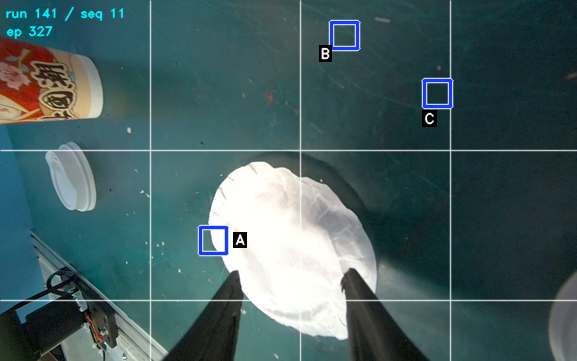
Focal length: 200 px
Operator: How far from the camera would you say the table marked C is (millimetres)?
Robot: The camera is separated from the table marked C by 86 mm.
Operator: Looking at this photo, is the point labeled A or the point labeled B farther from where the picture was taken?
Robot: Checking the point labeled A against the point labeled B, the farther from the camera turns out to be the point labeled A.
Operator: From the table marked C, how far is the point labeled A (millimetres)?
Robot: The table marked C and the point labeled A are 170 mm apart.
